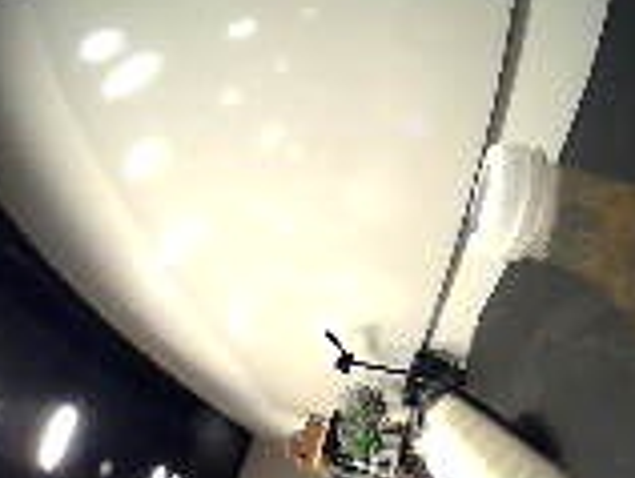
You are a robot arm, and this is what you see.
[request] Estimate how far from the lens point (154, 178) is.
[reply] Roughly 1069 mm.
[request] Find the distance between point (347, 339) and the camera.
[reply] It's 1387 mm away.
[request] Give me the depth of point (588, 459).
[reply] About 190 mm from the camera.
